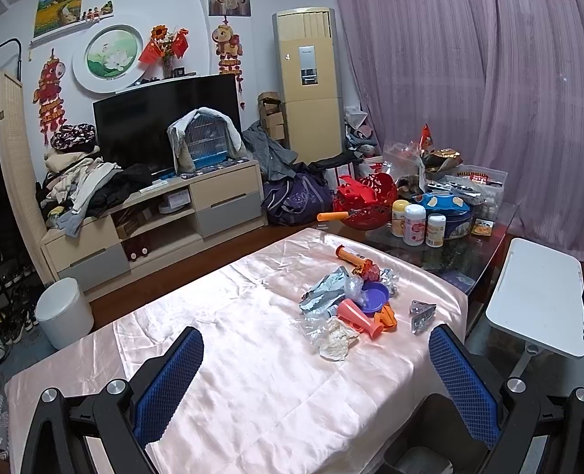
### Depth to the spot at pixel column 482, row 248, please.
About 25.8 inches

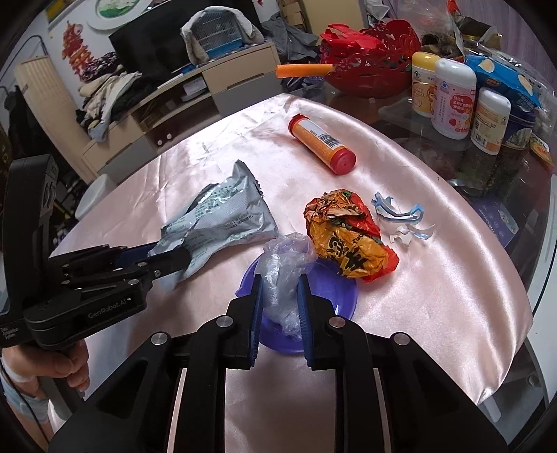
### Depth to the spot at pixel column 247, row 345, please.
About 2.6 inches

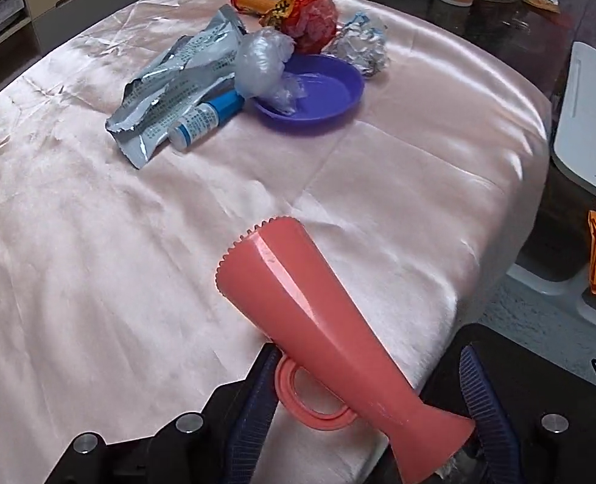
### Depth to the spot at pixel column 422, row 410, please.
About 3.6 inches

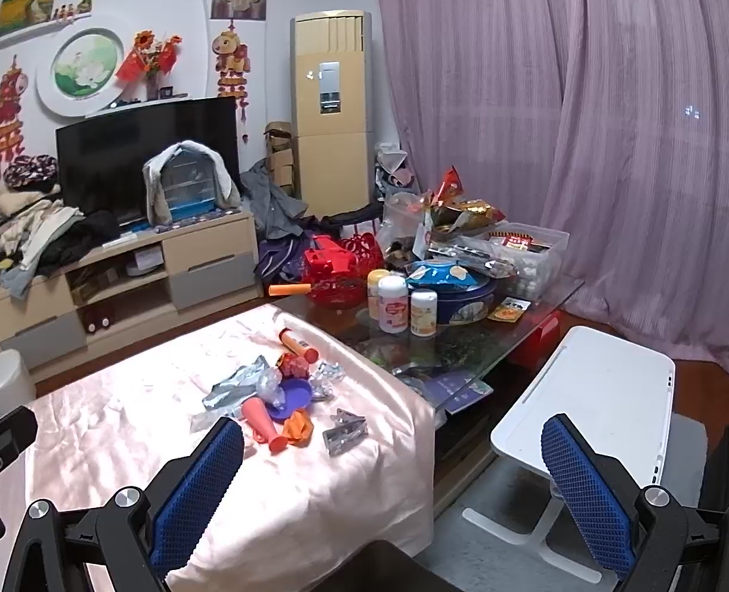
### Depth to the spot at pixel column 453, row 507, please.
About 28.8 inches

